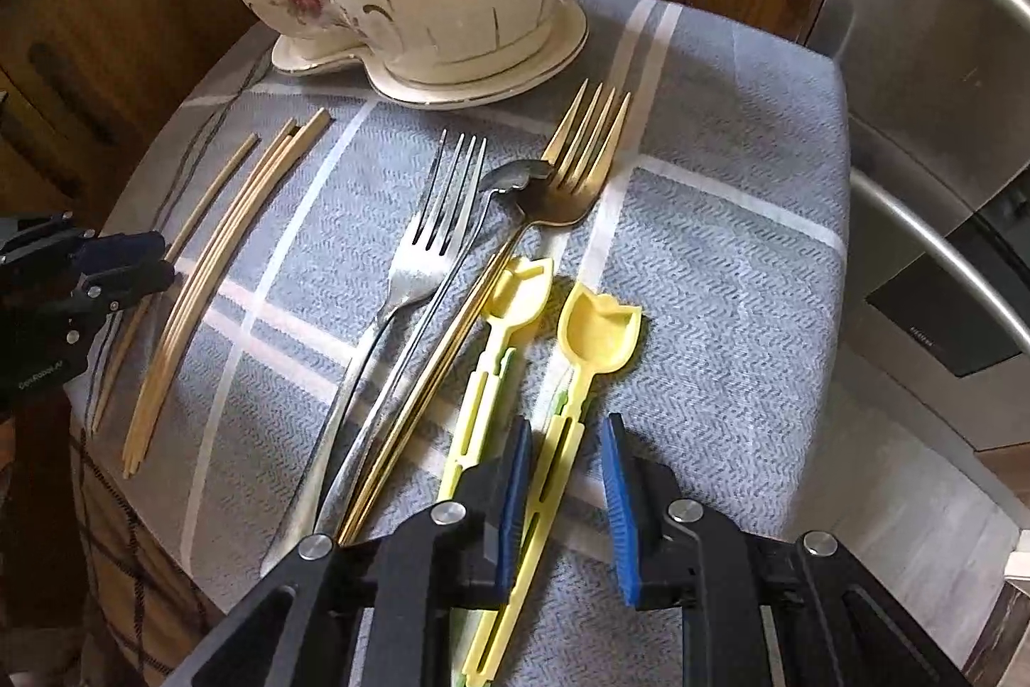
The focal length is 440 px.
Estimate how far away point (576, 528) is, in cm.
12.0
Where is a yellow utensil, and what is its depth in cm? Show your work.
Location: (523, 287)
Endpoints: (442, 477), (534, 261)
Span in pixels = √((534 − 442)² + (477 − 261)²) = 235 px
True span ≈ 7.4 cm
Distance from the camera = focal length × true span ÷ span in pixels = 440 × 7.4 ÷ 235 = 13.9 cm
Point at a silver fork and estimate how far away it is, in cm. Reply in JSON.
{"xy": [432, 242], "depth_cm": 15.0}
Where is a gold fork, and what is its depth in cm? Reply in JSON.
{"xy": [566, 197], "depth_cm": 15.2}
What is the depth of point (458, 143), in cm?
16.3
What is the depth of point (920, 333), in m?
0.40
